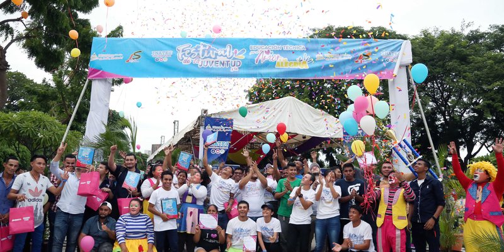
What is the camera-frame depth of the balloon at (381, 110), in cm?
627.7
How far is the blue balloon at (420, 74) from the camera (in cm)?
702.0
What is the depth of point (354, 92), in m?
6.680
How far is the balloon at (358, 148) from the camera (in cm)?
672.3
